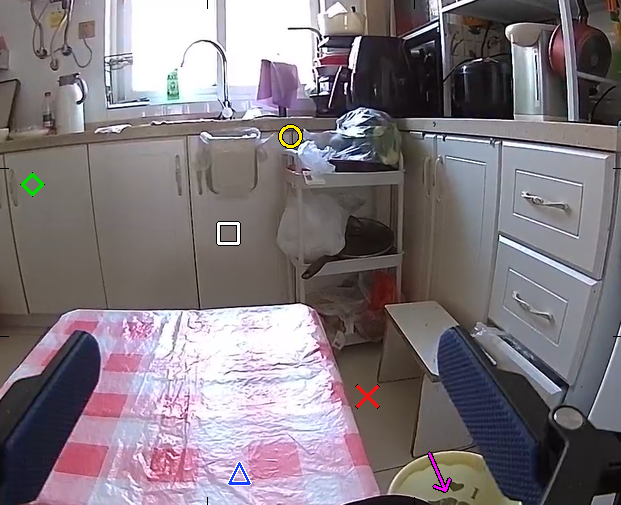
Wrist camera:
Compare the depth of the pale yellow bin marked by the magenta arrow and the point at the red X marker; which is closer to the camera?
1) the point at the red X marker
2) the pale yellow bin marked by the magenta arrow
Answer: 2) the pale yellow bin marked by the magenta arrow
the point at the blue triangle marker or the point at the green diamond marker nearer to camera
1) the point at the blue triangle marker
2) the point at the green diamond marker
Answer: 1) the point at the blue triangle marker
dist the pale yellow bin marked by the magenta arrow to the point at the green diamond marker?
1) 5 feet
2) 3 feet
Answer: 1) 5 feet
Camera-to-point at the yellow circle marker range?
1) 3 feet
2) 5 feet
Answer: 2) 5 feet
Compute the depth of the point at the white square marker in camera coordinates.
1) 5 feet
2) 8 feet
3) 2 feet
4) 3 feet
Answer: 1) 5 feet
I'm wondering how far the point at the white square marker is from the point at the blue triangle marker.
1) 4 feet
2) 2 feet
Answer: 1) 4 feet
